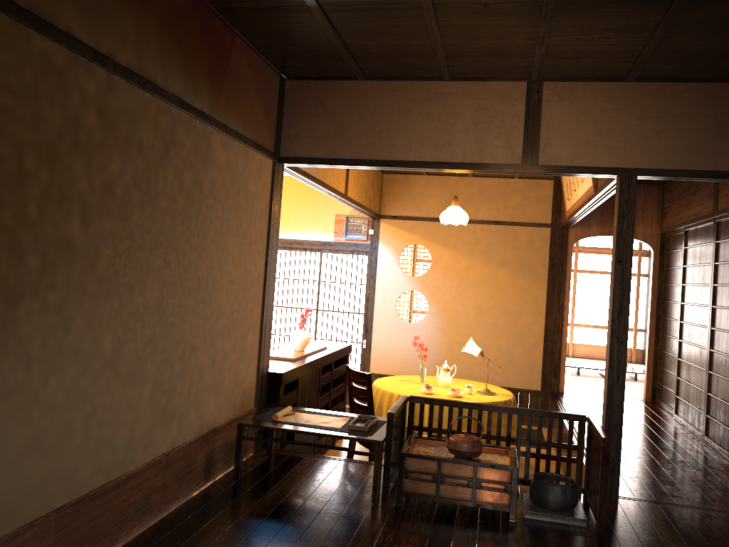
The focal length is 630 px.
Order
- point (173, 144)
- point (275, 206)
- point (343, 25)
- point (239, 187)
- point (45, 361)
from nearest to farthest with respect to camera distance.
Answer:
point (45, 361)
point (173, 144)
point (343, 25)
point (239, 187)
point (275, 206)

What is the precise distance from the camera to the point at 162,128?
2924mm

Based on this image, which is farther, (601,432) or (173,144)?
(601,432)

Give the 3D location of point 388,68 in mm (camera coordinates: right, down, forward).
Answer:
(154, -1205, 4064)

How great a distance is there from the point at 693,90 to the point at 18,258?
3791mm

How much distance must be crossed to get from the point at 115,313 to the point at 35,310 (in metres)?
0.48

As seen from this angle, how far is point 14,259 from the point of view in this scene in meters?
2.08

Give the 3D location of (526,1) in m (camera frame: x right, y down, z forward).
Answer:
(0.76, -1.19, 2.97)

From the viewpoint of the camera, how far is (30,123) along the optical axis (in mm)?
2110

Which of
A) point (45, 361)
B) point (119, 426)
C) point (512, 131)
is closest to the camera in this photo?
point (45, 361)

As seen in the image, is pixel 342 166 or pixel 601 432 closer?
pixel 601 432

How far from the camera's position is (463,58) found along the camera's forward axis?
379 centimetres

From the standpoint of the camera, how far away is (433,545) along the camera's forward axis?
3.02 meters

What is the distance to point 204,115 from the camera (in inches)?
129

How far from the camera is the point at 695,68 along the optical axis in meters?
3.69

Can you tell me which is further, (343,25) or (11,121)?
(343,25)

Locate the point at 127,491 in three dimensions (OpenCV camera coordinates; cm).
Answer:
(-105, 105, 281)

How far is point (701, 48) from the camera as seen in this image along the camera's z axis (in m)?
3.38

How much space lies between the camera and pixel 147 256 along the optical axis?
287 centimetres

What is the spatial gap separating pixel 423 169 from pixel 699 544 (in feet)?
8.72

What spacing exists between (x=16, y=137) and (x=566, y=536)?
308 cm

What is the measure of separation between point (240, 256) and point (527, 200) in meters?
4.89

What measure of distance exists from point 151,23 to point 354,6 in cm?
99
